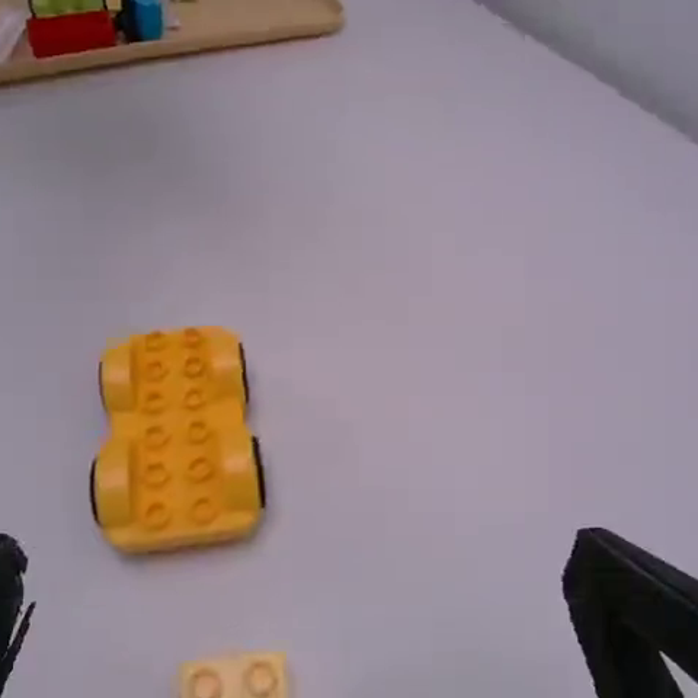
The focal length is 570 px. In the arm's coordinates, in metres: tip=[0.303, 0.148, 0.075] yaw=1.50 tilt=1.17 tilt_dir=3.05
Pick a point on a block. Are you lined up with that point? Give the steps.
Block: at (236, 676)
Going straight down, the gripper lands at: (286, 689)
Gap right in the image ≈ -0.015 m
Gap up in the image ≈ 0.004 m
Image right, in the arm's axes = (cos(yaw), sin(yaw)) = (cos(1.50), sin(1.50)) = (0.071, 0.997)
Image up, in the arm's axes = (-sin(yaw), cos(yaw)) = (-0.997, 0.071)
Move = gap right × image right + gap up × image up = -0.015 × (0.071, 0.997) + 0.004 × (-0.997, 0.071) = (-0.005, -0.015) m
Goal = tip + move = (0.303, 0.148) + (-0.005, -0.015) = (0.298, 0.133) m
Distance to move = √((-0.005)² + (-0.015)²) = 0.016 m
Lined up (within 0.02 m)? 0.016 < 0.02, so yes
